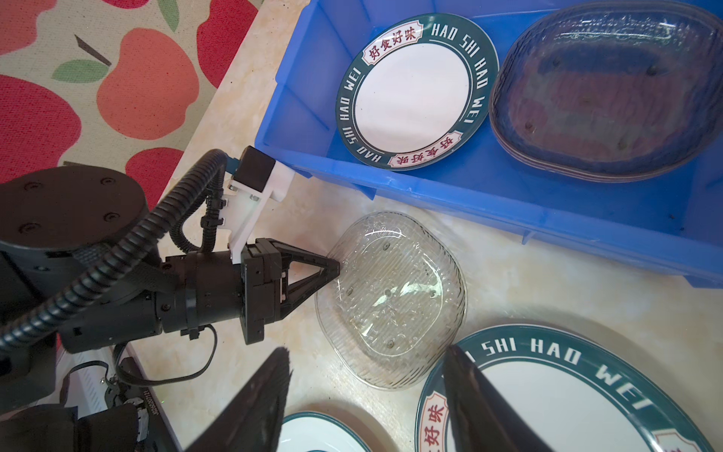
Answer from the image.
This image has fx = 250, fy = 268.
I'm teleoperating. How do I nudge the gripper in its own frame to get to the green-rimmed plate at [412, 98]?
5.7 cm to the right, then 7.0 cm up, then 25.0 cm forward
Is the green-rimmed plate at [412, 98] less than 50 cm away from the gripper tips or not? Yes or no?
yes
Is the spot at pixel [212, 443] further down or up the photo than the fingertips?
down
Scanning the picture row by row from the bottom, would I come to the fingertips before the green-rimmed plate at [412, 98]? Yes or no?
yes
